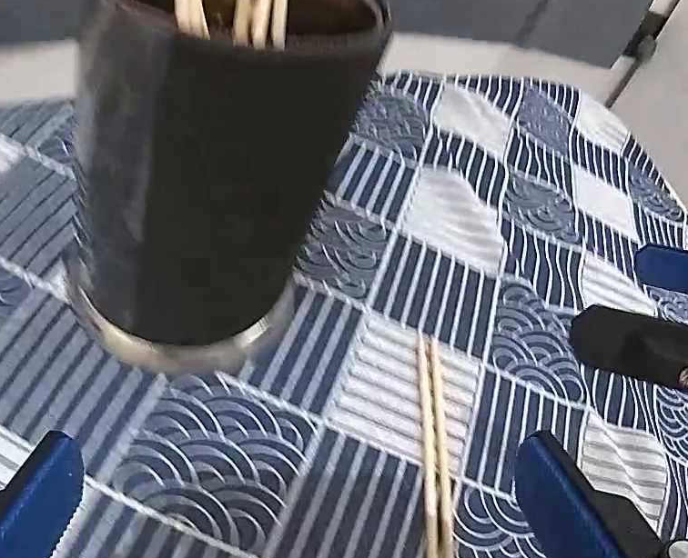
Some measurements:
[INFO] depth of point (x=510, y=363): 12.6 inches
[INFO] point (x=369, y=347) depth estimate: 11.5 inches
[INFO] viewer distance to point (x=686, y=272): 8.2 inches
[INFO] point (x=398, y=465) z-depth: 10.0 inches
